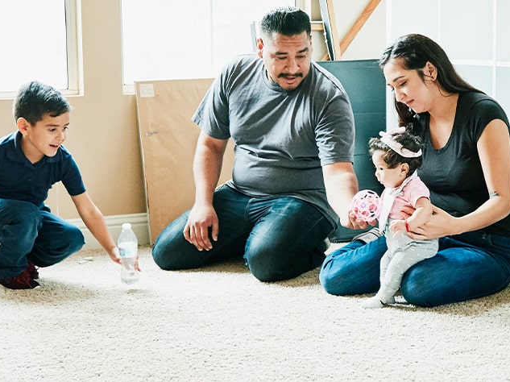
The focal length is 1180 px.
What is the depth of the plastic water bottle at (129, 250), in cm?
359.4
